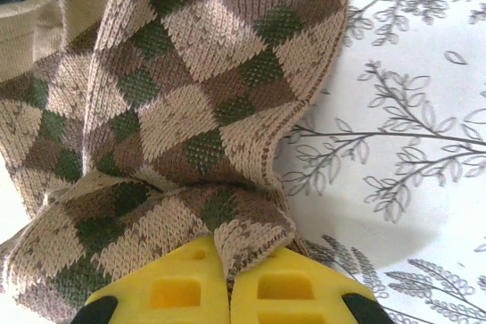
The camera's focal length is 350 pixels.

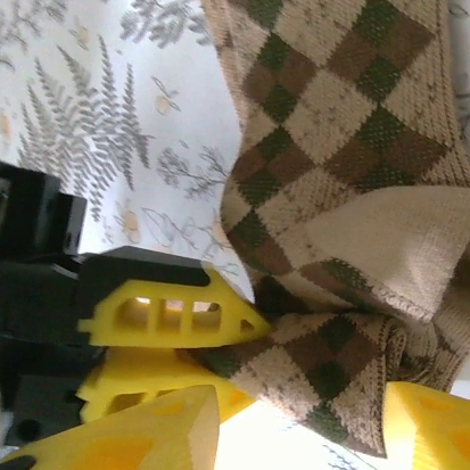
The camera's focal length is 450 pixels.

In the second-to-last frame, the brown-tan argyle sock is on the left.
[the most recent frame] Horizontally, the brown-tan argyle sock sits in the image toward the right.
